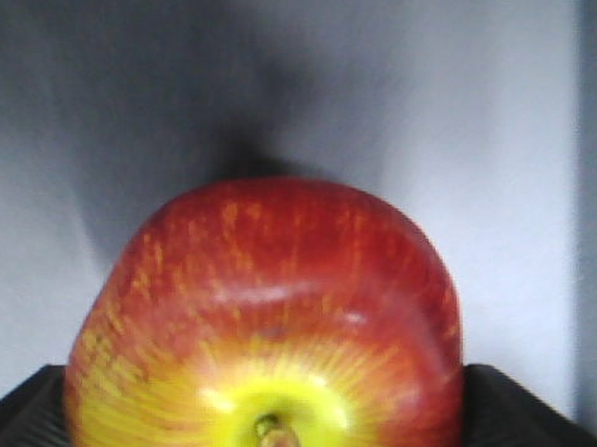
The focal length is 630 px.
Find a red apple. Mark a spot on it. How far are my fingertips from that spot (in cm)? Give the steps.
Where the fingertips would meet: pixel (266, 416), depth: about 12.0 cm
Red apple: pixel (263, 383), depth: about 9.9 cm
Forward = object depth - fingertip depth = 9.9 - 12.0 = -2.1 cm
Right of the fingertips: about 0.0 cm
Down from the fingertips: about -1.0 cm
Distance = sqrt(forward^2 + right^2 + down^2) = sqrt((-2.1)^2 + 0.0^2 + (-1.0)^2) = 2.3 cm
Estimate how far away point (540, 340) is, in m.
0.180
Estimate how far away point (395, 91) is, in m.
0.154
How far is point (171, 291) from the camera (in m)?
0.100
